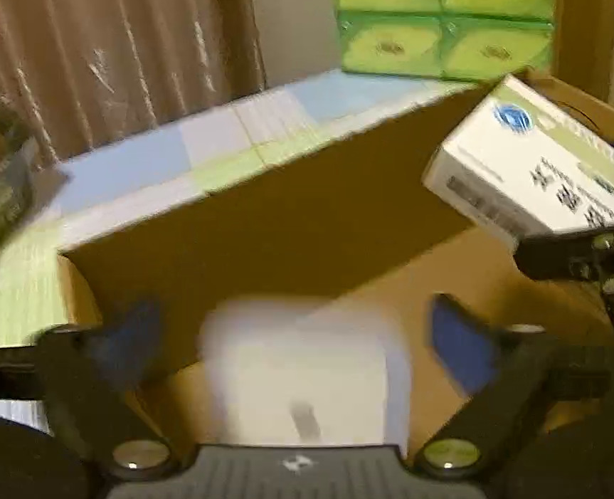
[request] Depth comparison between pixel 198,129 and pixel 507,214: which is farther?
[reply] Pixel 198,129
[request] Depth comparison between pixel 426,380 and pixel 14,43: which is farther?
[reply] Pixel 14,43
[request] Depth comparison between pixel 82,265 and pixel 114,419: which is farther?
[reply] Pixel 82,265
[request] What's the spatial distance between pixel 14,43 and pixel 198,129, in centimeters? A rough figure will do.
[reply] ~84 centimetres
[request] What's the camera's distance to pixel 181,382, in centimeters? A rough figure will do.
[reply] ~32 centimetres
